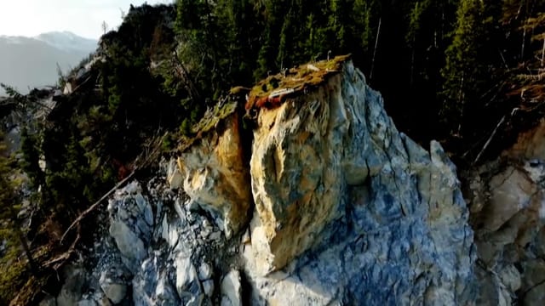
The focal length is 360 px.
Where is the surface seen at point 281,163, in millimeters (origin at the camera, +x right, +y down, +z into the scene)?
(354, 422, 14461)

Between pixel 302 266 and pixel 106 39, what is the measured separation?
43.5 m

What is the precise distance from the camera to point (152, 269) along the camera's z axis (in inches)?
714

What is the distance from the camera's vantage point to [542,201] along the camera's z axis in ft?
58.4

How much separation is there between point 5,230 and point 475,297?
76.4ft

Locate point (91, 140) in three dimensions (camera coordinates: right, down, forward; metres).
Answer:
(-14.01, -0.96, 28.25)

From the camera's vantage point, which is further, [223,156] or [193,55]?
[193,55]

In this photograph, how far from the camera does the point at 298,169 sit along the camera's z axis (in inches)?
575

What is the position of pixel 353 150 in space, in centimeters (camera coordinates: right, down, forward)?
(354, -9, 1590)

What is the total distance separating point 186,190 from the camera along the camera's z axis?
59.6 ft

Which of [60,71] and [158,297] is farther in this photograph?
[60,71]

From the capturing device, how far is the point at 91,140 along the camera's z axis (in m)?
28.2

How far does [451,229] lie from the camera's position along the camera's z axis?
55.2 feet

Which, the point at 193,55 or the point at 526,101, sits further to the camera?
the point at 193,55

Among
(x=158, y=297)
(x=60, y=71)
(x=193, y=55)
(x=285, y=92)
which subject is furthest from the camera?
(x=60, y=71)

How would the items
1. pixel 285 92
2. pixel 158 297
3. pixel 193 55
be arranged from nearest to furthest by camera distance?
1. pixel 285 92
2. pixel 158 297
3. pixel 193 55

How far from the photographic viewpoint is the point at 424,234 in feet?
54.2

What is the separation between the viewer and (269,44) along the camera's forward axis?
80.7 ft

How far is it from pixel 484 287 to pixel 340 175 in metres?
9.00

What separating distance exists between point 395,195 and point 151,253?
1240 centimetres

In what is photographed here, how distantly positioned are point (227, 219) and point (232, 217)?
25cm

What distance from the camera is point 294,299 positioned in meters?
15.1

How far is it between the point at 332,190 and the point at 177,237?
8187 millimetres
